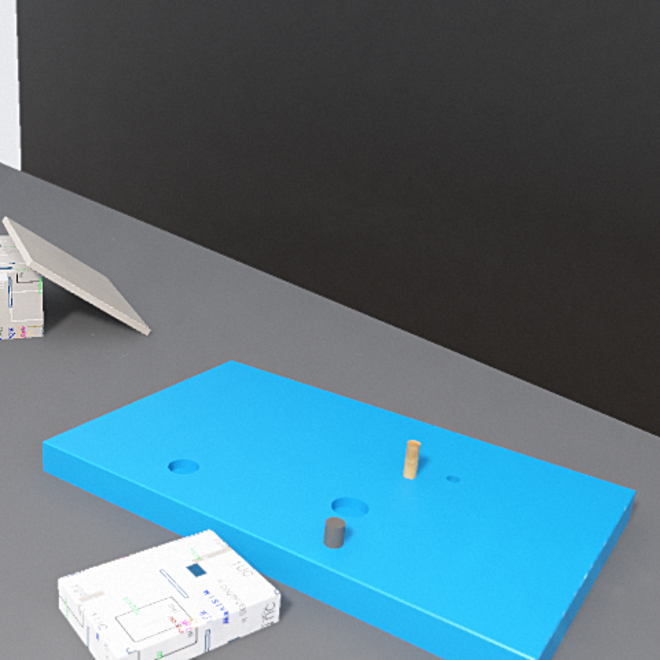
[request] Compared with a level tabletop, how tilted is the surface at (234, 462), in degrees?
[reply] 0°
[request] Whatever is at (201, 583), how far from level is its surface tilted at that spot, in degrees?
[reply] 0°
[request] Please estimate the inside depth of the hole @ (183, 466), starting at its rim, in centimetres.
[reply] 0.4 centimetres
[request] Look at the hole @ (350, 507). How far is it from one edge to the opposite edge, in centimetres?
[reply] 1.4 centimetres
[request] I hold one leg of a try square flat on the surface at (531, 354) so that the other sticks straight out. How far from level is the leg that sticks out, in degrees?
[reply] 0°
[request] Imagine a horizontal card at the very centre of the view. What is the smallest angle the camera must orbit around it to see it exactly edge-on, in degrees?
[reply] 19°
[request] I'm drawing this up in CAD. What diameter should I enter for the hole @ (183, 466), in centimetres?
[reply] 1.3 centimetres
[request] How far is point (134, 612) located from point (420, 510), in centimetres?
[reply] 11.8 centimetres
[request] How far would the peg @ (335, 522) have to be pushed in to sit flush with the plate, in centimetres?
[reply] 0.8 centimetres
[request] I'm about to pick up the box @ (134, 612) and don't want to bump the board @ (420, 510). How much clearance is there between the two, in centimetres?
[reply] 0.4 centimetres
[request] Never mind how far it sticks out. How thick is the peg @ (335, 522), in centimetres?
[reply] 0.7 centimetres
